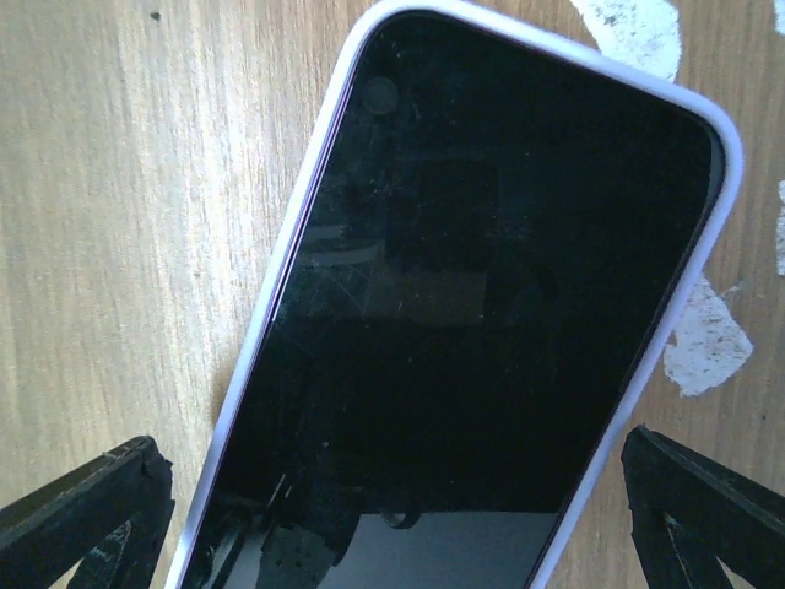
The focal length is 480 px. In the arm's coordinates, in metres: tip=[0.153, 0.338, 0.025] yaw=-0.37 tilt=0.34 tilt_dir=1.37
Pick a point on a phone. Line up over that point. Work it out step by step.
Phone: pixel (510, 203)
Spot straight below the gripper: (398, 444)
Offset right in the image ≈ 0.022 m
Offset up in the image ≈ 0.051 m
Image right, in the arm's axes = (cos(yaw), sin(yaw)) = (cos(-0.37), sin(-0.37)) = (0.932, -0.362)
Image up, in the arm's axes = (-sin(yaw), cos(yaw)) = (0.362, 0.932)
Move = offset right × image right + offset up × image up = 0.022 × (0.932, -0.362) + 0.051 × (0.362, 0.932) = (0.039, 0.040) m
Target = tip + move = (0.153, 0.338) + (0.039, 0.040) = (0.192, 0.378) m
Length of the move = √(0.039² + 0.040²) = 0.056 m
Lined up to begin with (within 0.02 m)? 0.056 ≥ 0.02, so no
